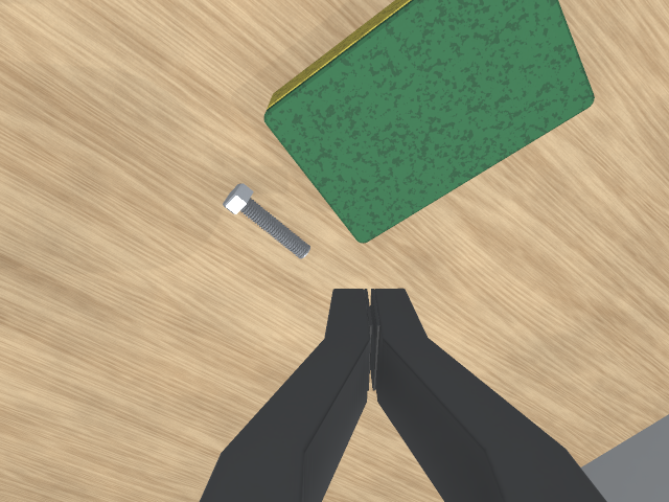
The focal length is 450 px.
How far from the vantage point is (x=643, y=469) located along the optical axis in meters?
0.488

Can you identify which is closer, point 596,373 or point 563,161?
point 563,161

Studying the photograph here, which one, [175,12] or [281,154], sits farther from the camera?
[281,154]

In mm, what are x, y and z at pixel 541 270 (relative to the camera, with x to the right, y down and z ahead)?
(105, 10, 228)

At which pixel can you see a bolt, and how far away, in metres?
(264, 220), 0.198 metres

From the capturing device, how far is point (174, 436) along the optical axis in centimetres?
28.3

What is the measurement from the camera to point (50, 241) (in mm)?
210

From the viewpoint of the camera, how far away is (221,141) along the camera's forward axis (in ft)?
0.619

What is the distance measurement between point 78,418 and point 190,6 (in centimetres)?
24.1

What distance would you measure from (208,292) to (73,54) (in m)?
0.116

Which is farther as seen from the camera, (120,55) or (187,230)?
(187,230)

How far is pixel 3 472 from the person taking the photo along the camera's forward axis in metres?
0.296

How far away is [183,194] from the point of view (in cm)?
20.0

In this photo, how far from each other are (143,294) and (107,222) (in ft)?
0.136

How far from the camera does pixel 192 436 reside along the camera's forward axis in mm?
284

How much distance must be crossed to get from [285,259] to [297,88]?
92mm

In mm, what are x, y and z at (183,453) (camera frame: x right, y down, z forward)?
(-98, 131, 292)

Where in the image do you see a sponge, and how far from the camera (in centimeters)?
[427,103], 15.1 centimeters

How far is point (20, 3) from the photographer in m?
0.161
